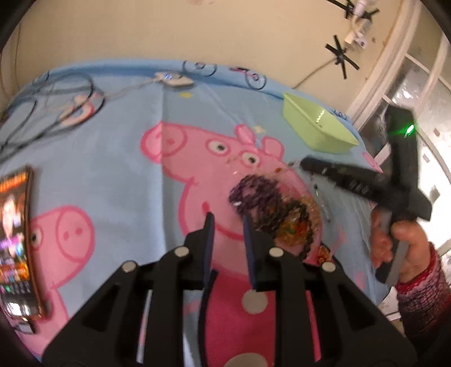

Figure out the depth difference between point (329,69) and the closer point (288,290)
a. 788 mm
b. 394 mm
b. 394 mm
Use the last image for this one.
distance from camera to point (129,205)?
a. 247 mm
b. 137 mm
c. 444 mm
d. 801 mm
b. 137 mm
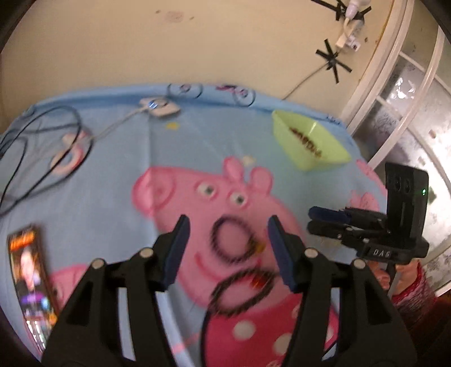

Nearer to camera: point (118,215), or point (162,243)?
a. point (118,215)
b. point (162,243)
b. point (162,243)
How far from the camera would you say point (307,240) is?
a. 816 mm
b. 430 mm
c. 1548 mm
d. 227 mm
d. 227 mm
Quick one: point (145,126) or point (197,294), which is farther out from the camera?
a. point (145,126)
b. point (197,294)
a. point (145,126)
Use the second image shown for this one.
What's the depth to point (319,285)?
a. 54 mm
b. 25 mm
a. 54 mm
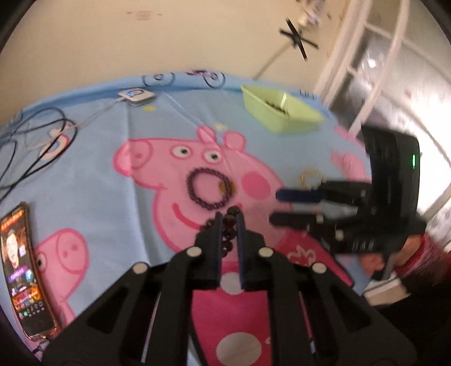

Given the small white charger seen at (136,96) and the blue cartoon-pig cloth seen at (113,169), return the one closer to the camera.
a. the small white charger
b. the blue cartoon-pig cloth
b. the blue cartoon-pig cloth
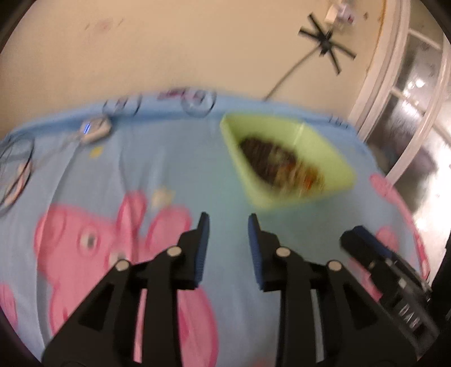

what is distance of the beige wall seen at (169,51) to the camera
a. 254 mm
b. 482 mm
a. 254 mm
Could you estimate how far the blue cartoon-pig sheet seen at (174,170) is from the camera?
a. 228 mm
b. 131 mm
a. 228 mm
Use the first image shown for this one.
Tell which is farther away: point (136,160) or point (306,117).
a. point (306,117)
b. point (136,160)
a. point (306,117)
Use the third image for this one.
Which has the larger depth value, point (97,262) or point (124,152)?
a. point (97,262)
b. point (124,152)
b. point (124,152)
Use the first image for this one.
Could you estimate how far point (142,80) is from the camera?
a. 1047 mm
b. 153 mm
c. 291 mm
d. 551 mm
c. 291 mm
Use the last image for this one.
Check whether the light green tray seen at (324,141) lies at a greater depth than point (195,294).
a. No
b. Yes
b. Yes
